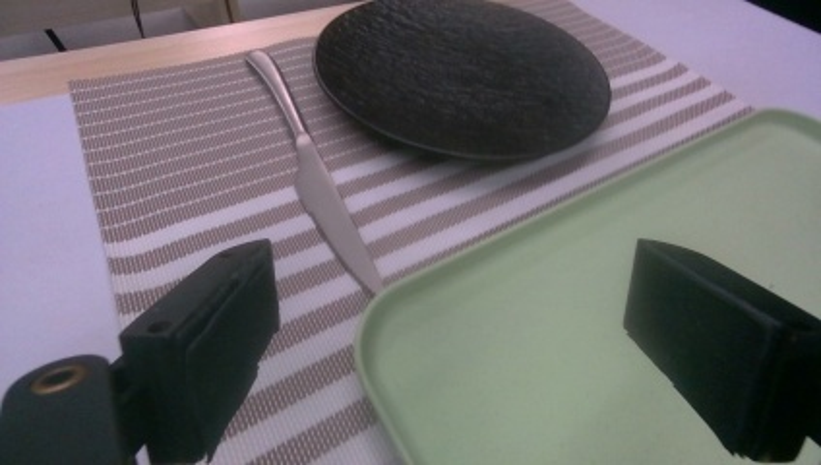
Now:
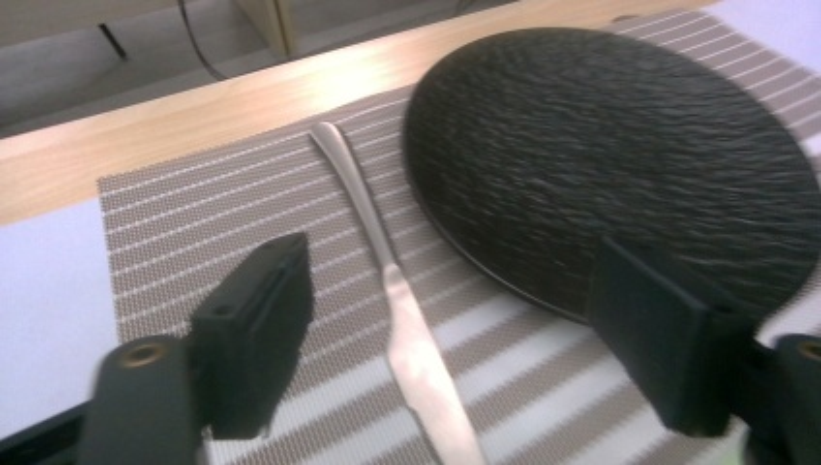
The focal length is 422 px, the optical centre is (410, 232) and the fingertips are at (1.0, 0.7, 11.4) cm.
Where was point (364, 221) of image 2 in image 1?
[283, 109]
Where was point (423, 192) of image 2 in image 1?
[327, 85]
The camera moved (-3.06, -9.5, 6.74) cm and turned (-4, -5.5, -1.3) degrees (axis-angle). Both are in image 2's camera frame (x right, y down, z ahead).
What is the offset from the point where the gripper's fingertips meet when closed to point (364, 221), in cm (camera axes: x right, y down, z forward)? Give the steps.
Same point in image 1: (283, 109)
Lens distortion: small
Without the rotation = (283, 109) rotated by (4, 5.5, 1.3) degrees = (327, 77)
Parallax in y = 77 - 221 = -144 px
Pixels from centre = 77 - 232 = -155 px
Depth = (focal length * move down - pixels from centre * move ahead) / parallax = (422 * (-9.5) - (-155) * 6.74) / (-144) = (-4009 - (-1044.7)) / (-144) = -2964.3 / (-144) = 20.6 cm
Right of the camera = (x - centre x) * depth / focal length = (364 - 410) * 20.6 / 422 = -2.2 cm
Down from the camera = (y - centre y) * depth / focal length = (221 - 232) * 20.6 / 422 = -0.5 cm
Offset = (right, down, depth) - fingertips = (-2.2, -0.5, 20.6) - (1.0, 0.7, 11.4) = (-3.2, -1.2, 9.2) cm
Between the fingers? no
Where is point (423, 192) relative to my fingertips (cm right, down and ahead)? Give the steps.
Same point in image 1: (327, 85)
Lens distortion: small
Without the rotation = (327, 85) rotated by (4, 5.5, 1.3) degrees = (370, 52)
Parallax in y = 52 - 192 = -140 px
Pixels from centre = 52 - 232 = -180 px
Depth = (focal length * move down - pixels from centre * move ahead) / parallax = (422 * (-9.5) - (-180) * 6.74) / (-140) = (-4009 - (-1213.2)) / (-140) = -2795.8 / (-140) = 20.0 cm
Right of the camera = (x - centre x) * depth / focal length = (423 - 410) * 20.0 / 422 = 0.6 cm
Down from the camera = (y - centre y) * depth / focal length = (192 - 232) * 20.0 / 422 = -1.9 cm
Offset = (right, down, depth) - fingertips = (0.6, -1.9, 20.0) - (1.0, 0.7, 11.4) = (-0.4, -2.6, 8.6) cm
Between the fingers? no
